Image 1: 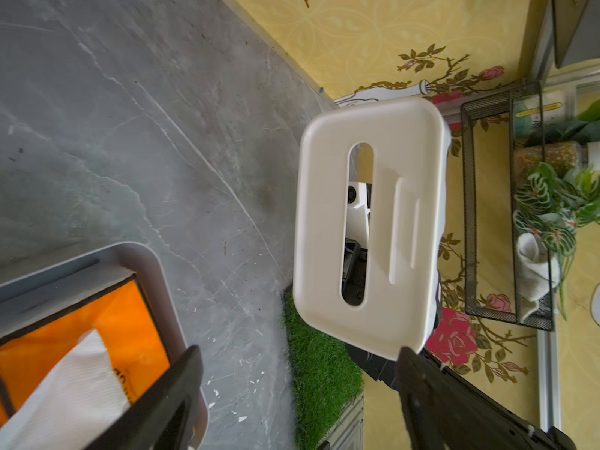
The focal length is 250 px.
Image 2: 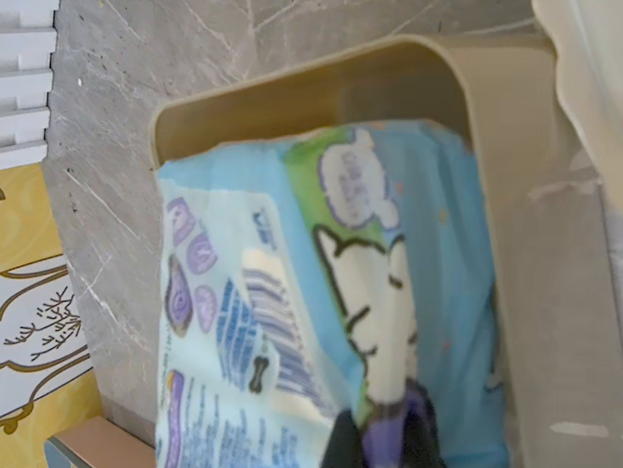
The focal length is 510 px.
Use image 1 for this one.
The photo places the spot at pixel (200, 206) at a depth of 32.4 cm.
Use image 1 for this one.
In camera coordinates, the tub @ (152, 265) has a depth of 19.8 cm.
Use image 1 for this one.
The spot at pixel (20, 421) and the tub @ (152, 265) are 9.9 cm apart.
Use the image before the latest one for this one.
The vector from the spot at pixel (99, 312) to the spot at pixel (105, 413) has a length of 5.7 cm.
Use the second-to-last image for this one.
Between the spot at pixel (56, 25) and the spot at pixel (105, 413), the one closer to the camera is the spot at pixel (105, 413).
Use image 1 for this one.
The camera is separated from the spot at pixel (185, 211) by 30.7 cm.
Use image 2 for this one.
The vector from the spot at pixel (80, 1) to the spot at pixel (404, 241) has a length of 38.2 cm.
